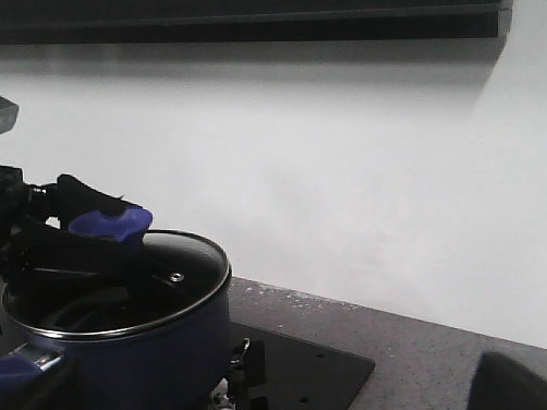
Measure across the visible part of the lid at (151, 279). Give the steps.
Real size: about 15.9 cm
Endpoints: (25, 328), (223, 252)
Apparent size = sqrt((223 - 25)^2 + (328 - 252)^2) = 212 px
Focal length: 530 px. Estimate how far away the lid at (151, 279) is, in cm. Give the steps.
Distance from the camera = focal length * real size / apparent size = 530 * 15.9 / 212 = 39.8 cm
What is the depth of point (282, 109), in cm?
57.7
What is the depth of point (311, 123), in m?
0.566
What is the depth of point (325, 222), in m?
0.608
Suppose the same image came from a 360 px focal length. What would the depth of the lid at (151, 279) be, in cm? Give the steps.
Distance from the camera = focal length * real size / apparent size = 360 * 15.9 / 212 = 27.0 cm
